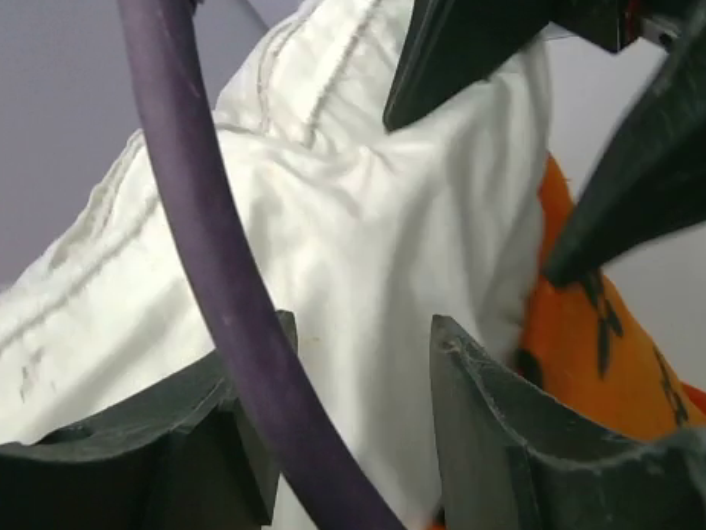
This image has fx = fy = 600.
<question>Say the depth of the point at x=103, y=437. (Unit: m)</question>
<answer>approx. 0.072 meters</answer>
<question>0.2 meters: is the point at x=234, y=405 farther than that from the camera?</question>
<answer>no</answer>
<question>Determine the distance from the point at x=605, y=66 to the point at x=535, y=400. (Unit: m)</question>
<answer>approx. 0.798 meters</answer>
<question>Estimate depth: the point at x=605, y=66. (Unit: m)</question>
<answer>approx. 0.767 meters</answer>
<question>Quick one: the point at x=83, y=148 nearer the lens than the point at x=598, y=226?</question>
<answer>no</answer>
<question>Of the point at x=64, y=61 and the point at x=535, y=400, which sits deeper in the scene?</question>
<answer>the point at x=64, y=61</answer>
